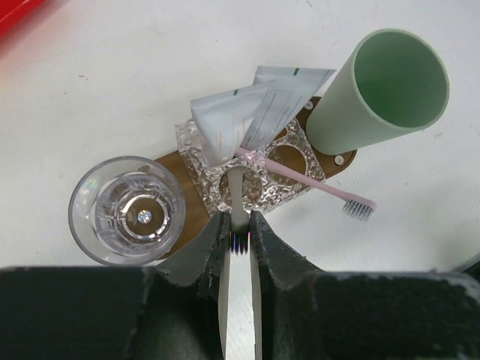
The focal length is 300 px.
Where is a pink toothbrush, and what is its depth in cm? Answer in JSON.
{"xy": [357, 206], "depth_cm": 21.4}
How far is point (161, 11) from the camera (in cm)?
37.3
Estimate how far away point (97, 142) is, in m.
0.33
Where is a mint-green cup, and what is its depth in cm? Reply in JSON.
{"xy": [387, 94], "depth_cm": 29.0}
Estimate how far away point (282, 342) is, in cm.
5.6
